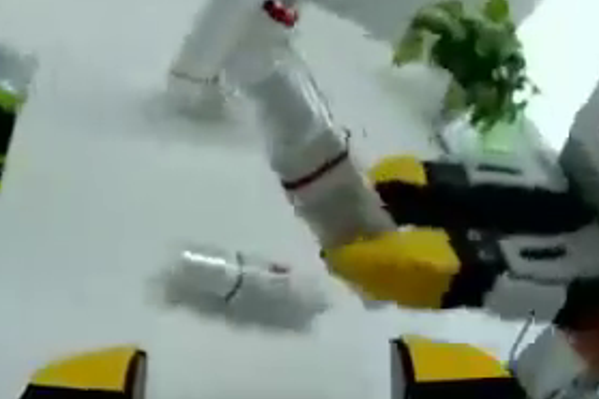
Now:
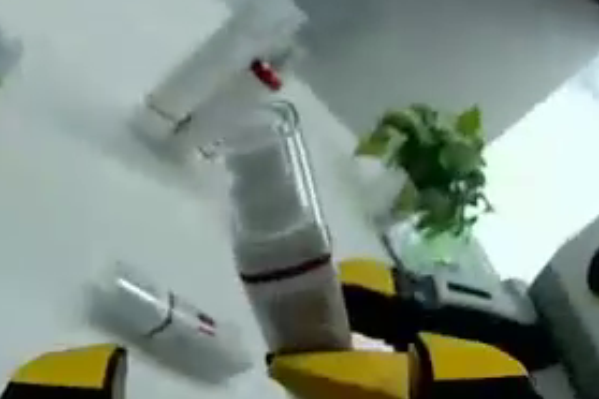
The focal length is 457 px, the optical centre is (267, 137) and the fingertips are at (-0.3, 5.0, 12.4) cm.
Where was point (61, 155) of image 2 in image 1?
[101, 150]
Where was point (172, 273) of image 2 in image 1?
[236, 233]
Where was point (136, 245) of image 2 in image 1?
[195, 217]
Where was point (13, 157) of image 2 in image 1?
[55, 168]
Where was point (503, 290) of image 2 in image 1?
[535, 163]
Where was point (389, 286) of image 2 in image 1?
[421, 177]
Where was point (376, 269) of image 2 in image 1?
[411, 164]
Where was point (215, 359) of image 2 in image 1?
[293, 305]
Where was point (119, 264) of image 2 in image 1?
[182, 241]
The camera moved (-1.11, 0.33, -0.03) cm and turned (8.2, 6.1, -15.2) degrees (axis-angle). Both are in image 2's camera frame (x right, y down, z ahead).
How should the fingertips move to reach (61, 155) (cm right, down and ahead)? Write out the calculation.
Same point in image 1: (101, 150)
Lens distortion: too large to triangulate
Estimated depth ≈ 30.4 cm
Right of the camera ≈ -14.8 cm
Down from the camera ≈ 1.3 cm
From the fingertips = (right, down, depth) − fingertips = (-14.8, 1.3, 30.4) − (-0.3, 5.0, 12.4) = (-14.5, -3.7, 18.0) cm
Would the fingertips close on that exact spot? no
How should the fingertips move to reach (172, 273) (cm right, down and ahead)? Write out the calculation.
Same point in image 1: (236, 233)
Lens distortion: too large to triangulate
Estimated depth ≈ 32.8 cm
Right of the camera ≈ -7.2 cm
Down from the camera ≈ 10.2 cm
From the fingertips = (right, down, depth) − fingertips = (-7.2, 10.2, 32.8) − (-0.3, 5.0, 12.4) = (-6.9, 5.2, 20.4) cm
Would the fingertips close on that exact spot? no
